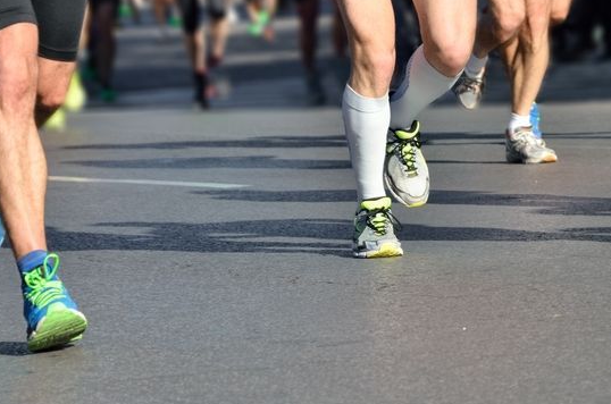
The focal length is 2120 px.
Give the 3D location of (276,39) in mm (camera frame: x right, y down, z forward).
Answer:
(-392, -2207, 28677)

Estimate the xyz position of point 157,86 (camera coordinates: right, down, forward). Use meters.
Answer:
(-1.44, -1.12, 20.61)

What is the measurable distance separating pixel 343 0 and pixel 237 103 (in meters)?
10.4

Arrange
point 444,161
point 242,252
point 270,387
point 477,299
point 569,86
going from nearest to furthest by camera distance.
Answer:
point 270,387 < point 477,299 < point 242,252 < point 444,161 < point 569,86

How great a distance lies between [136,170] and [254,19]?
19.4 meters

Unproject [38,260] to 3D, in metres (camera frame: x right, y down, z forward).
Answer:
(-0.69, 0.15, 5.45)

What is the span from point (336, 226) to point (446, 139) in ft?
12.1

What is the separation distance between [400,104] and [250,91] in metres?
11.4

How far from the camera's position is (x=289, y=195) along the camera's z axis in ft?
29.1

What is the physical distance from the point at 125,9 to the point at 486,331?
32.8 metres

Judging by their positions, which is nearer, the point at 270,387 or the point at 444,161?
the point at 270,387

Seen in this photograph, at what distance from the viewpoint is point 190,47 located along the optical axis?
16653mm

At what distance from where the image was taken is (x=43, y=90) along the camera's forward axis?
6001mm

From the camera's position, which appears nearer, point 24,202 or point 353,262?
point 24,202

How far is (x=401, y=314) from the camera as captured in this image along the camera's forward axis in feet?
18.7

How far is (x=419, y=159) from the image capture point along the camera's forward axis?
7.39 m

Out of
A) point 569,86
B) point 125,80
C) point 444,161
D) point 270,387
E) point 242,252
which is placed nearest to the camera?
point 270,387

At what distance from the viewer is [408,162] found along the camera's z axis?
7359mm

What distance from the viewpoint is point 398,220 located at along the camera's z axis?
7312 mm

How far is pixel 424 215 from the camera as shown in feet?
26.0

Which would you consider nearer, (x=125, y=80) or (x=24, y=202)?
(x=24, y=202)

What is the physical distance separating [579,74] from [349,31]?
35.9 feet

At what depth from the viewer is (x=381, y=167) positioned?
690 cm
